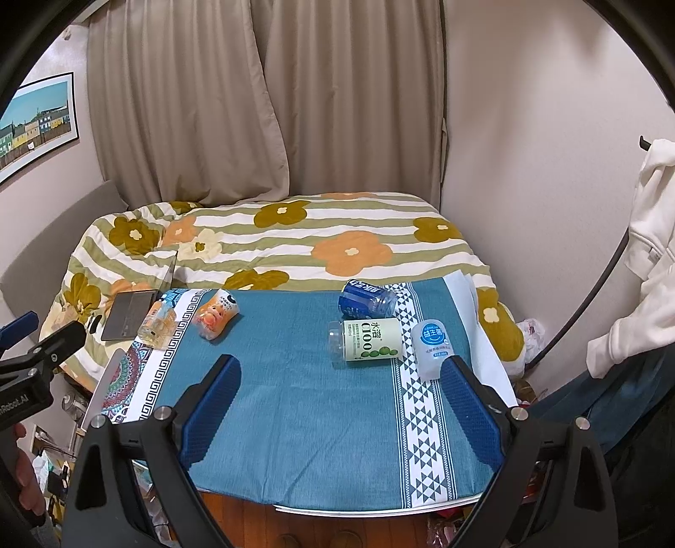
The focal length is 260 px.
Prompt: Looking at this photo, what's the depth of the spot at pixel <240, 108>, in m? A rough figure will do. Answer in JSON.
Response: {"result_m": 1.05}

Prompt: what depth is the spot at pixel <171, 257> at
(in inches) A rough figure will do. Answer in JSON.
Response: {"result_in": 39}

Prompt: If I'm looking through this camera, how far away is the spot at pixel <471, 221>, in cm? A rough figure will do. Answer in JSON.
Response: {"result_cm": 111}

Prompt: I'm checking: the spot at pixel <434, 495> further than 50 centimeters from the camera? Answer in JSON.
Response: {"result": false}

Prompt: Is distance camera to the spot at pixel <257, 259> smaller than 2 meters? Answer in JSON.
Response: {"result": true}

